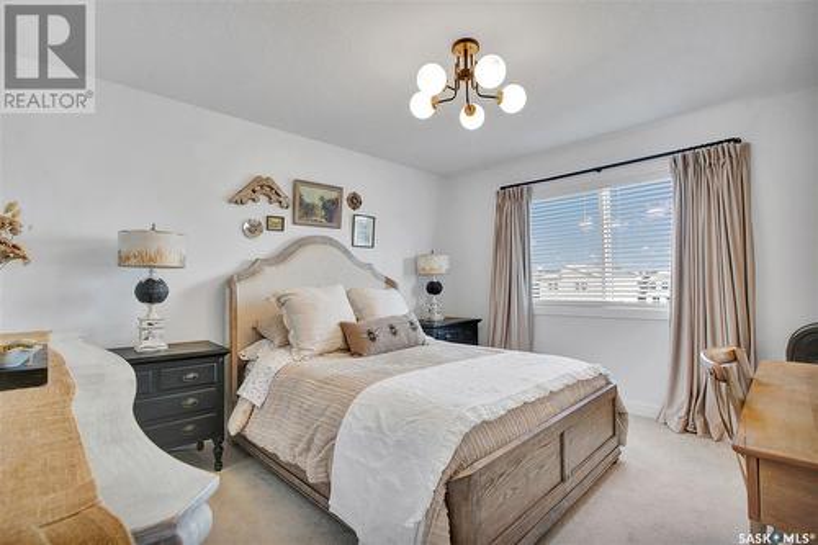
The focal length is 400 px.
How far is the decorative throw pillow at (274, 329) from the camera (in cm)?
291.5
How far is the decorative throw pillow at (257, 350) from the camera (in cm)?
286.5
